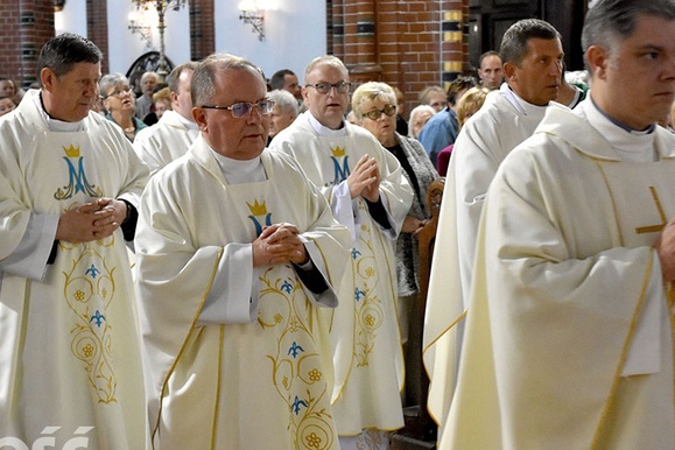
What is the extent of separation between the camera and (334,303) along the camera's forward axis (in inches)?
159

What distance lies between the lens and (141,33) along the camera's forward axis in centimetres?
2000

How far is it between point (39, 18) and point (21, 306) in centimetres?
1301

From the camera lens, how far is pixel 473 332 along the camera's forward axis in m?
3.14

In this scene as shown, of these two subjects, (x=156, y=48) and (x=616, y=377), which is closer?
(x=616, y=377)

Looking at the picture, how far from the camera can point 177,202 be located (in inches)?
152

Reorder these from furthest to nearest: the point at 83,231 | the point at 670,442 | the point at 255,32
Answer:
the point at 255,32 > the point at 83,231 > the point at 670,442

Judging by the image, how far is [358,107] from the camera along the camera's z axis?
20.4 feet

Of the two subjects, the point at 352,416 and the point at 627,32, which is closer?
the point at 627,32

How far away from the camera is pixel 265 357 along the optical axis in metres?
3.87

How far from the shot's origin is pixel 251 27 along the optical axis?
17.1 meters

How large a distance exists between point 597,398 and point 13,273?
2.69m

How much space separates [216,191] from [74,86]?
1.25 m

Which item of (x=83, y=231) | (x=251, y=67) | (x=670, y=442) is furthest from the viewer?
(x=83, y=231)

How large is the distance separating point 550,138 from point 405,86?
751 cm

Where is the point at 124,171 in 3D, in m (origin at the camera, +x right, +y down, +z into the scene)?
(-0.93, -0.23, 5.09)

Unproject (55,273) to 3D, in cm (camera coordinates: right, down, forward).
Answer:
(-115, 20, 478)

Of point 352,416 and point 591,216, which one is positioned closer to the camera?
point 591,216

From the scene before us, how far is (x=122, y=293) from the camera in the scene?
16.3ft

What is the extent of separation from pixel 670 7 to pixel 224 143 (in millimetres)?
1586

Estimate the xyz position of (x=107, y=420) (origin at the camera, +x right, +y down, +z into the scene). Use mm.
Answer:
(-944, 803, 4808)

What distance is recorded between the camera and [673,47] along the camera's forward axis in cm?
292

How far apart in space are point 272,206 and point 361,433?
179 centimetres
